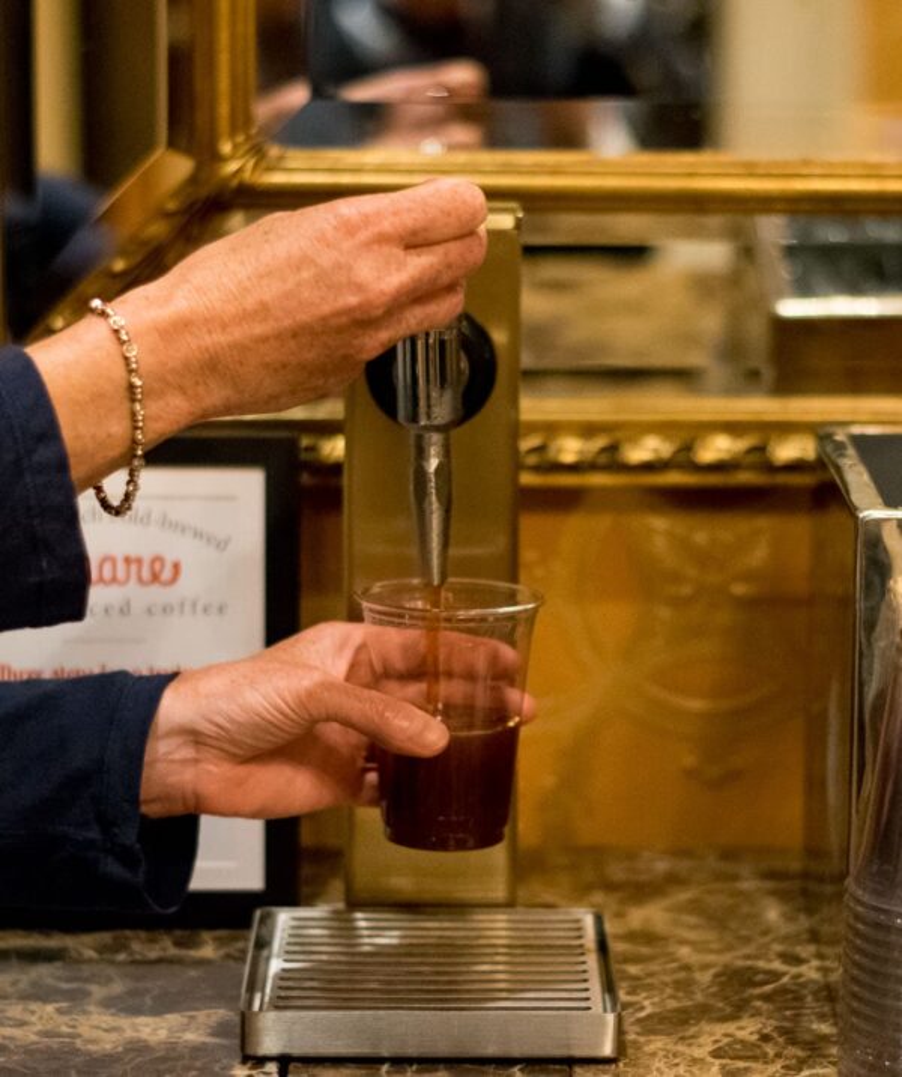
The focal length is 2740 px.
<question>I need to know which of the beaded bracelet and the brass coffee dispenser at (453, 892) is farther from the camera.</question>
<answer>the brass coffee dispenser</answer>
<question>What depth does the camera see the dispenser tap nozzle at? A rough figure will do.</question>
<answer>about 1.2 m</answer>
<question>Judge whether the metal drip tray lies more than 2 m away from the camera. (Y/N)</question>
<answer>N</answer>
<question>The beaded bracelet at (134, 411) from the metal drip tray at (427, 985), distance? A rough figure will do.</question>
<answer>about 0.3 m</answer>
<question>how far away is the brass coffee dispenser at (453, 892) from point (868, 716)
A rough figure will do.</question>
<answer>about 0.3 m</answer>
<question>Please tell me the depth of point (845, 127) as seen from the camera. A rough figure will do.</question>
<answer>about 1.5 m</answer>
<question>what depth is point (188, 760) at
A rough figure will do.</question>
<answer>about 1.3 m</answer>
<question>Figure out whether point (872, 322) or point (868, 716) is nearer the camera.</question>
<answer>point (868, 716)</answer>
